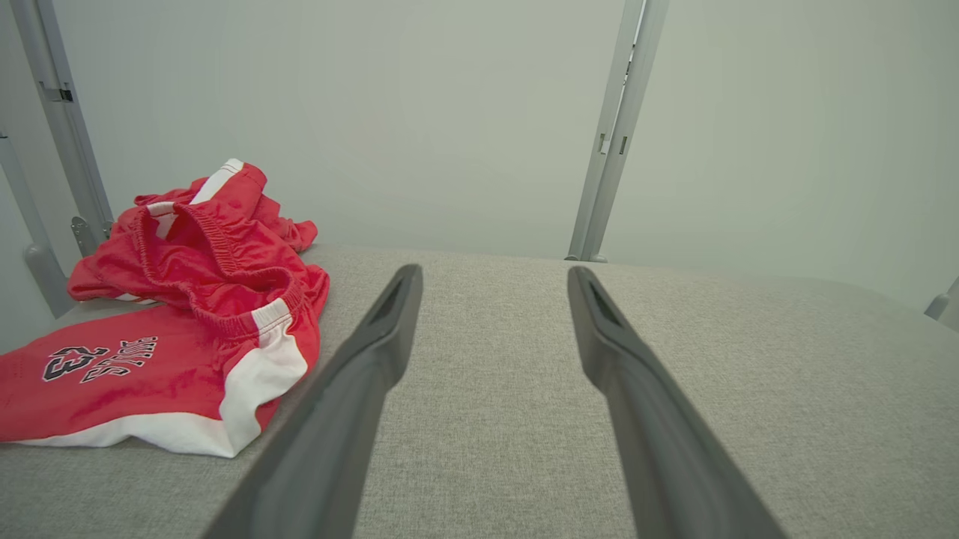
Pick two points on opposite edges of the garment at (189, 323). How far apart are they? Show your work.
Physical span ≈ 24.7 cm
Edge pixels: (86, 446), (280, 216)
Apparent span = √((280 - 86)² + (446 - 216)²) = 301 px
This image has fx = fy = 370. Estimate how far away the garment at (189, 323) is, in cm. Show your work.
Depth = focal length · physical span / apparent span = 370 · 24.7 / 301 = 30.4 cm
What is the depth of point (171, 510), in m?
0.181
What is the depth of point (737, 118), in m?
0.700
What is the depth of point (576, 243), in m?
0.806
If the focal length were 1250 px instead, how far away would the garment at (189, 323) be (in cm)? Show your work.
Depth = focal length · physical span / apparent span = 1250 · 24.7 / 301 = 102.6 cm
